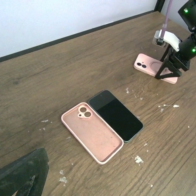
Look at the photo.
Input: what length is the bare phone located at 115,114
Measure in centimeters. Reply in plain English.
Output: The real-world length of the bare phone located at 115,114 comes to approximately 14.8 centimeters.
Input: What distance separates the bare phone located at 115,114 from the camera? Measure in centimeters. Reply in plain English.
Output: From where the picture was taken, the bare phone located at 115,114 is about 41.4 centimeters away.
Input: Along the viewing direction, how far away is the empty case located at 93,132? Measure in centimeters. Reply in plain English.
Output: As far as I can tell, the empty case located at 93,132 is 37.8 centimeters from the camera.
